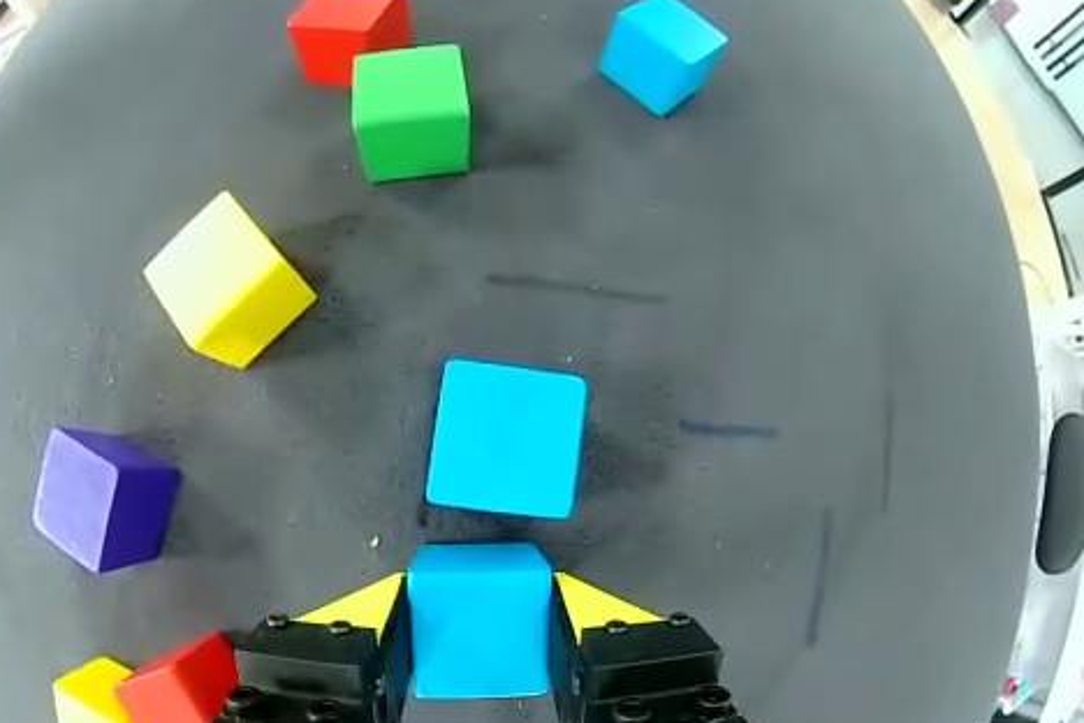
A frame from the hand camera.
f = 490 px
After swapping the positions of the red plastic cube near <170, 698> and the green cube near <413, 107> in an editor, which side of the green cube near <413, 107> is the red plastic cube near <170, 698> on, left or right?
right
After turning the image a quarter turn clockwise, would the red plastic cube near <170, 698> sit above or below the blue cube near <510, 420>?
above
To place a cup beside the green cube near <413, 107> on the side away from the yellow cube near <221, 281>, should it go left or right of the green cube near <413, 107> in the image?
right
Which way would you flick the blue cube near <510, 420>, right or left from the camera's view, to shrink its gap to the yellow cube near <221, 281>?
left
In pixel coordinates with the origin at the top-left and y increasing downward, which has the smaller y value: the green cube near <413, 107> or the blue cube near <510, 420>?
the green cube
